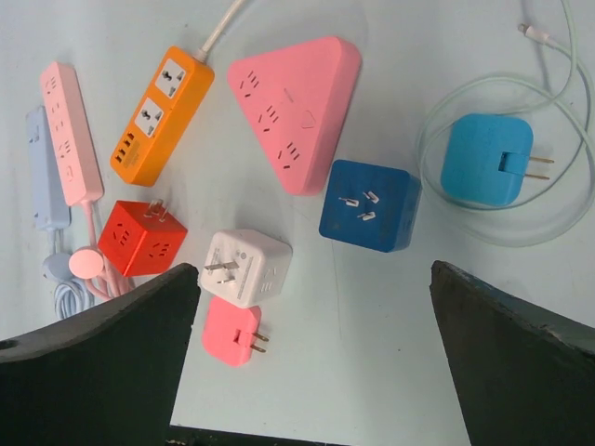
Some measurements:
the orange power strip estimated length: 15.8 centimetres.
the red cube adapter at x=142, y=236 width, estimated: 7.8 centimetres.
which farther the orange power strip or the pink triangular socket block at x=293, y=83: The orange power strip.
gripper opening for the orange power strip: 5.6 centimetres.
